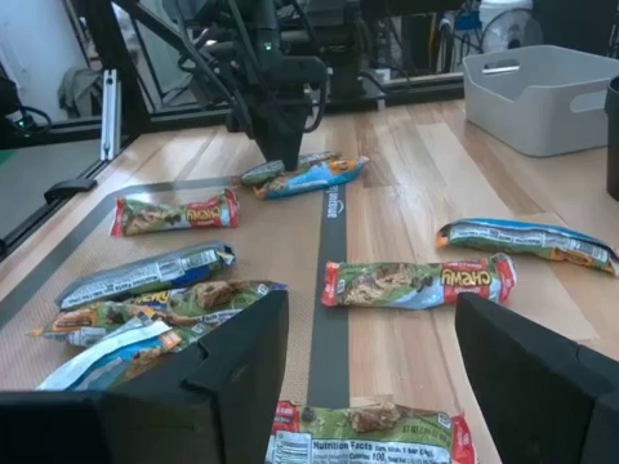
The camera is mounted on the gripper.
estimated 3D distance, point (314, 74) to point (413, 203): 0.16 meters
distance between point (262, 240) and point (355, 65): 0.40 meters
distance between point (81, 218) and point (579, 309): 0.50 meters
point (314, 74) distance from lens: 0.42 meters
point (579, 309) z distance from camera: 0.27 meters
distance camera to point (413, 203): 0.42 meters
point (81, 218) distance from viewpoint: 0.49 meters
